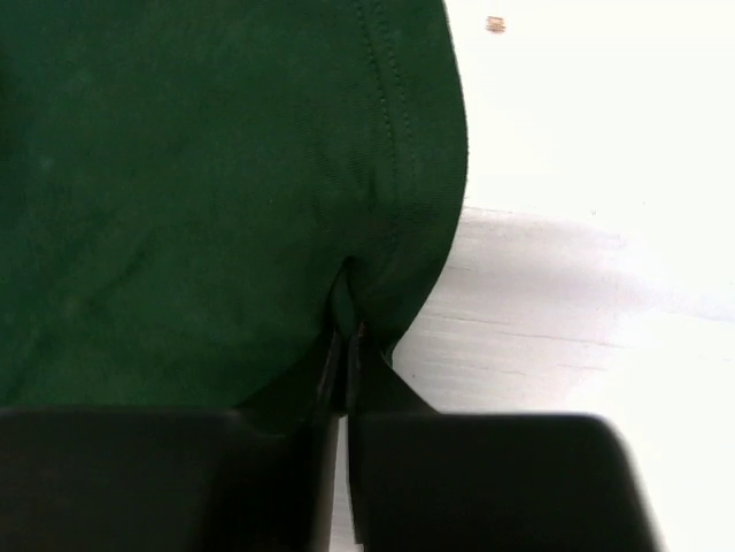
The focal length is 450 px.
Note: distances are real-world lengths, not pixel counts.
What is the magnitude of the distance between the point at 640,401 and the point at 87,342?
0.631 ft

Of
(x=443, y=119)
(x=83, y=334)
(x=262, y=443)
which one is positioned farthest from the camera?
(x=83, y=334)

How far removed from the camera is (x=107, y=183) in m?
0.14

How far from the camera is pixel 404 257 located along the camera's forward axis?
0.14 metres

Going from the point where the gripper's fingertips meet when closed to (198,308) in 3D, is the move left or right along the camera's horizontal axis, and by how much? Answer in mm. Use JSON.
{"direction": "left", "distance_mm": 51}

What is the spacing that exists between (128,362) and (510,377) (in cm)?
13.2

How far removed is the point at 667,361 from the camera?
0.494 feet

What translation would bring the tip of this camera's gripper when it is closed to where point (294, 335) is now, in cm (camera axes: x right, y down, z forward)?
(-1.8, 0.1, 0.1)

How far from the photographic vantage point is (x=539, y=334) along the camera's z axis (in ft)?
0.49

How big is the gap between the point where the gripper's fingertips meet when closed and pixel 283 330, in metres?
0.02

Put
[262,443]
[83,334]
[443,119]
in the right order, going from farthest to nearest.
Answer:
[83,334] > [443,119] > [262,443]

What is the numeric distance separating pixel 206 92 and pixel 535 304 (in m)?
0.12

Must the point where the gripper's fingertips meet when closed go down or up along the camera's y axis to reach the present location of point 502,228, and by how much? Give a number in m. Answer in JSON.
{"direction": "up", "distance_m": 0.034}

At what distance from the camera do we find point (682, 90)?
136 millimetres

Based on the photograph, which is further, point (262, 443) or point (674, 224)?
point (674, 224)

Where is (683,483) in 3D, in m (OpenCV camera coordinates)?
(0.112, 0.071, 0.158)

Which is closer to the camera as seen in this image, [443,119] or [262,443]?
[262,443]

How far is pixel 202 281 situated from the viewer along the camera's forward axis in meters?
0.15

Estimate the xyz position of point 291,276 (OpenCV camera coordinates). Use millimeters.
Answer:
(-25, -2, 147)

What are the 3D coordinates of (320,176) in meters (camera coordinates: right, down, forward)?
(-0.015, -0.033, 0.140)

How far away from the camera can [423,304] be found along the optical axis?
14.7 cm

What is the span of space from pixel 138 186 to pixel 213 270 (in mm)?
36

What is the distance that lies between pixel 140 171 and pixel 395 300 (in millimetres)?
91

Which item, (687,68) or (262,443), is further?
(687,68)

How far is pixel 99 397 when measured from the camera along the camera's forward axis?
15.9cm

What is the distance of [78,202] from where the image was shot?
5.73 inches
